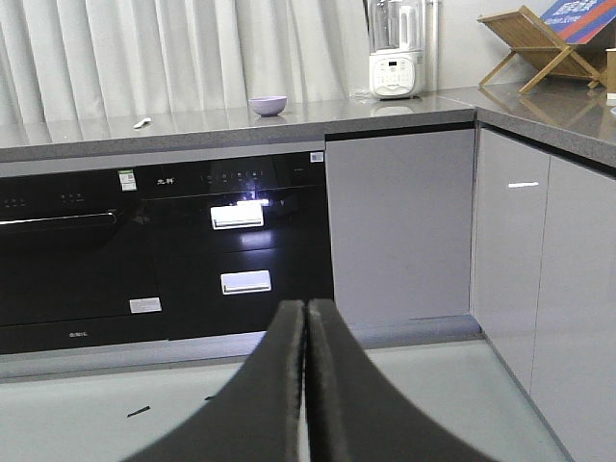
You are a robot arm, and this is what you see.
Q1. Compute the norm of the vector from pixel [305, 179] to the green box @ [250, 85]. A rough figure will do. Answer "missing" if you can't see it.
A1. missing

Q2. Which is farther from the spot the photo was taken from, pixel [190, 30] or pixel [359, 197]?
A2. pixel [190, 30]

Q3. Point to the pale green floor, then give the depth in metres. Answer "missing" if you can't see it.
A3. [433, 395], 1.5m

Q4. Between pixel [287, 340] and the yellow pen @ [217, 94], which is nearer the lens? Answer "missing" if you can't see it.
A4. missing

